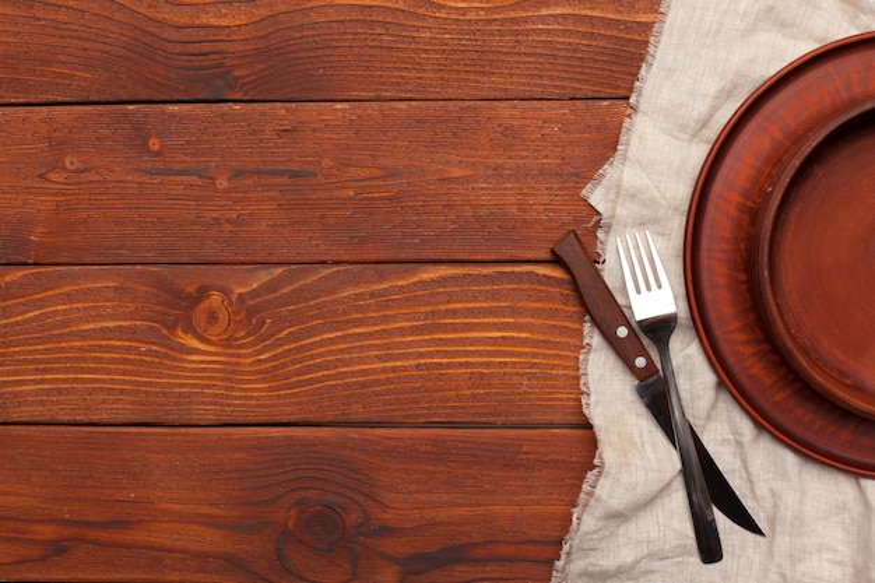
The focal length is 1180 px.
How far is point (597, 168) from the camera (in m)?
0.723
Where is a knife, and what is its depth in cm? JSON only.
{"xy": [643, 371], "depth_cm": 70.3}
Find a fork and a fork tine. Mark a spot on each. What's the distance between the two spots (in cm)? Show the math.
Fork: at (659, 332), depth ~ 70.0 cm
Fork tine: at (625, 267), depth ~ 70.3 cm
Gap in the image plane ~ 4.3 cm
Depth gap = 70.3 - 70.0 = 0.3 cm
Straight-line distance = sqrt(gap in the image plane**2 + depth gap**2) = sqrt(4.3**2 + 0.3**2) = 4.3 cm
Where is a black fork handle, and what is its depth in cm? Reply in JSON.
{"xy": [688, 450], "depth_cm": 70.0}
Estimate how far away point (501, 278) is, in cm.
72.5
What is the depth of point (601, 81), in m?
0.724
